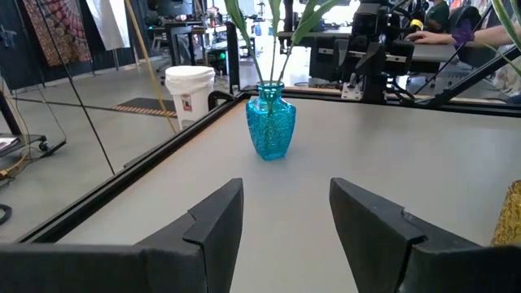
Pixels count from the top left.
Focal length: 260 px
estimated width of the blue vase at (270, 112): 8.0 cm
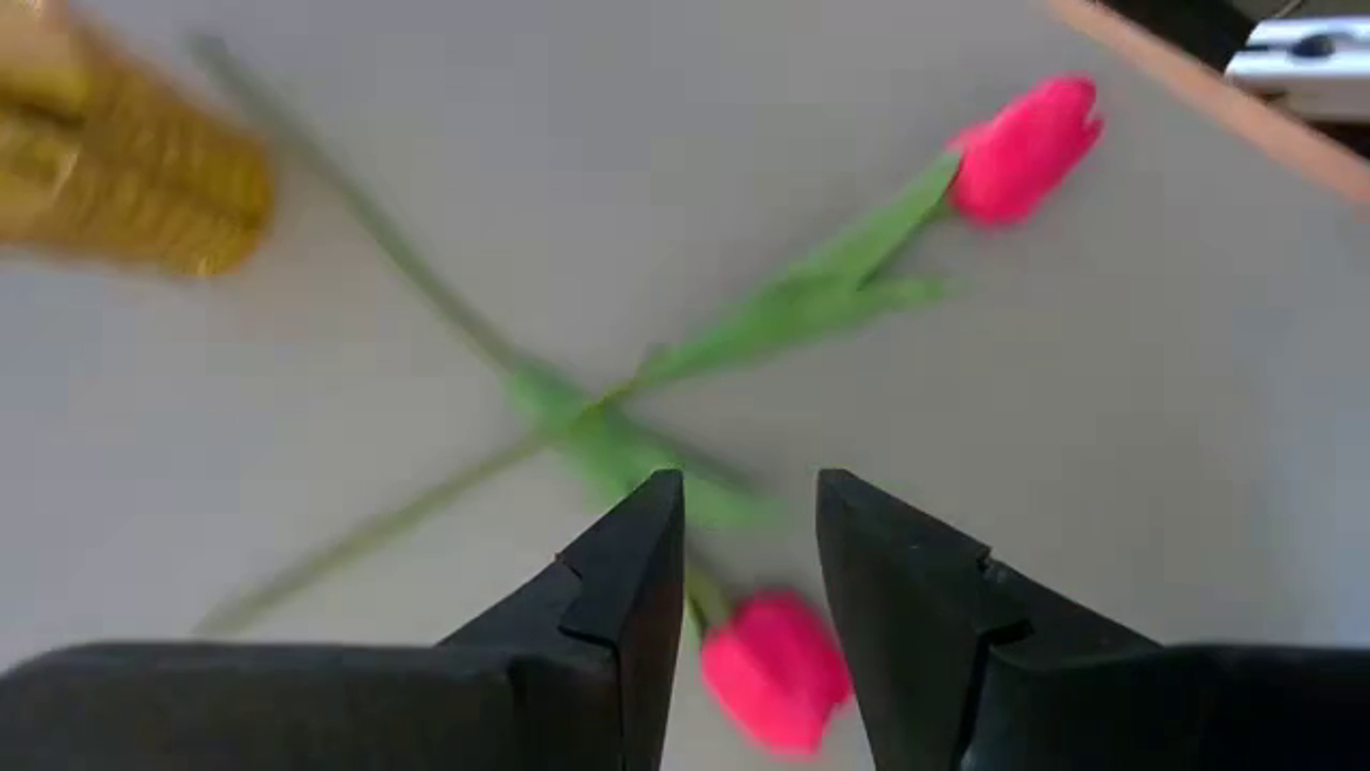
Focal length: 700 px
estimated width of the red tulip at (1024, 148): 2.7 cm
